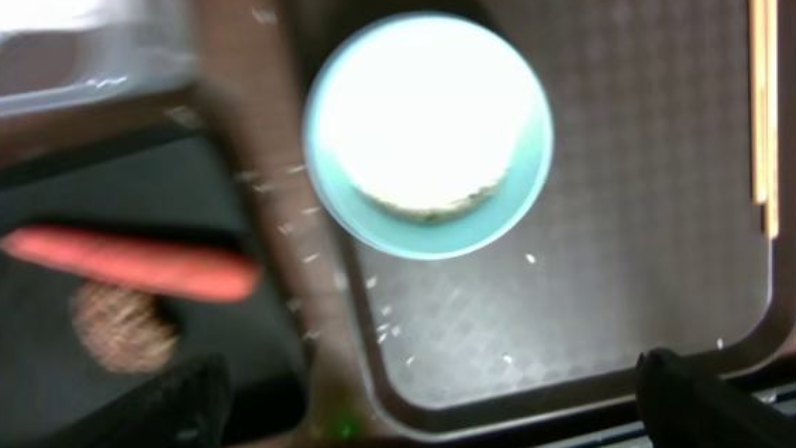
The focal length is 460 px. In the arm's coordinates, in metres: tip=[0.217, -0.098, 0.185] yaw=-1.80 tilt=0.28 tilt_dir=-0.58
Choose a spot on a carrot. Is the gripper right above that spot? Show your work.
Carrot: at (193, 272)
Going straight down, the gripper lands at: (404, 209)
Offset right in the image ≈ -0.118 m
Offset up in the image ≈ -0.034 m
Image right, in the arm's axes = (cos(yaw), sin(yaw)) = (cos(-1.80), sin(-1.80)) = (-0.227, -0.974)
Image up, in the arm's axes = (-sin(yaw), cos(yaw)) = (0.974, -0.227)
Move = offset right × image right + offset up × image up = -0.118 × (-0.227, -0.974) + (-0.034) × (0.974, -0.227) = (-0.006, 0.123) m
Goal = tip + move = (0.217, -0.098) + (-0.006, 0.123) = (0.211, 0.025) m
Distance to move = √((-0.006)² + 0.123²) = 0.123 m
Lined up (within 0.02 m)? 0.123 ≥ 0.02, so no
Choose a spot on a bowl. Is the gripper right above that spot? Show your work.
Bowl: at (374, 71)
Going straight down, the gripper lands at: (404, 209)
Offset right in the image ≈ -0.016 m
Offset up in the image ≈ 0.075 m
Image right, in the arm's axes = (cos(yaw), sin(yaw)) = (cos(-1.80), sin(-1.80)) = (-0.227, -0.974)
Image up, in the arm's axes = (-sin(yaw), cos(yaw)) = (0.974, -0.227)
Move = offset right × image right + offset up × image up = -0.016 × (-0.227, -0.974) + 0.075 × (0.974, -0.227) = (0.077, -0.001) m
Goal = tip + move = (0.217, -0.098) + (0.077, -0.001) = (0.294, -0.099) m
Distance to move = √(0.077² + (-0.001)²) = 0.077 m
Lined up (within 0.02 m)? 0.077 ≥ 0.02, so no
